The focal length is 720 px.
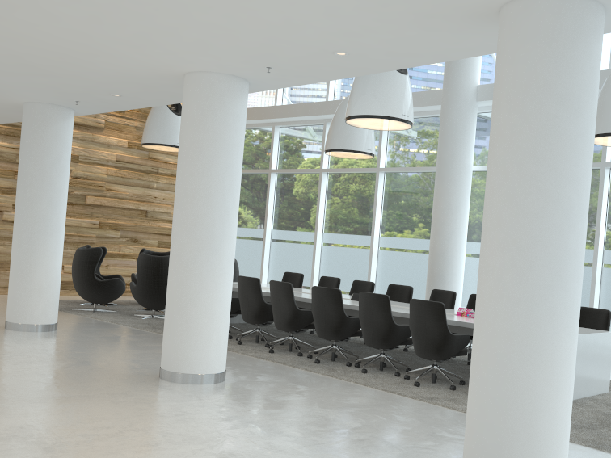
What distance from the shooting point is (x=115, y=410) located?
586cm

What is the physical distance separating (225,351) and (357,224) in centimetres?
815

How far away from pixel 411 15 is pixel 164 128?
29.8 feet

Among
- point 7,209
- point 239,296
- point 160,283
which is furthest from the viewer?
point 7,209

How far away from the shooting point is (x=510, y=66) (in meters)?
4.44

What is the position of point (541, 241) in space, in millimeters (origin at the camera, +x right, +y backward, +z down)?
(1422, -4252, 73)

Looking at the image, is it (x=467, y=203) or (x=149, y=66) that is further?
(x=467, y=203)

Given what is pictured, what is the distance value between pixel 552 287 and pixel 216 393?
3.64 m

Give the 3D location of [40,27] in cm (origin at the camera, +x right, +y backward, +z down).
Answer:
(-220, -620, -168)

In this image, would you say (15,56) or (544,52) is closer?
(544,52)

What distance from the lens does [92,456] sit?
15.1 ft

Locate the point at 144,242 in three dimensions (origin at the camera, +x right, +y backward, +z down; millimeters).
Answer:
(-3709, -16795, 324)

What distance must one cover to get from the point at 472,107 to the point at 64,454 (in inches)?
388

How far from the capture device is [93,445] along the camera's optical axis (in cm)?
486

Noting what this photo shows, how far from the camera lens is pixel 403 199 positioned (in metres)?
14.4

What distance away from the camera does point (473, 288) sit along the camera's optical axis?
1305 cm

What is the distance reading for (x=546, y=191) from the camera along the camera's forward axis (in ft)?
14.0

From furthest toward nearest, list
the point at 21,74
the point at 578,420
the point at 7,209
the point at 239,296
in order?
the point at 7,209 > the point at 239,296 > the point at 21,74 > the point at 578,420

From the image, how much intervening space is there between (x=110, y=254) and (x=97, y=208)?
1037 mm

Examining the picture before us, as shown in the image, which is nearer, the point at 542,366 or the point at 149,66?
the point at 542,366

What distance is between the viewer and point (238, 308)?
10686mm

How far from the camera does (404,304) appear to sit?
10.2 m

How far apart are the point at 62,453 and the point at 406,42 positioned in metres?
3.84
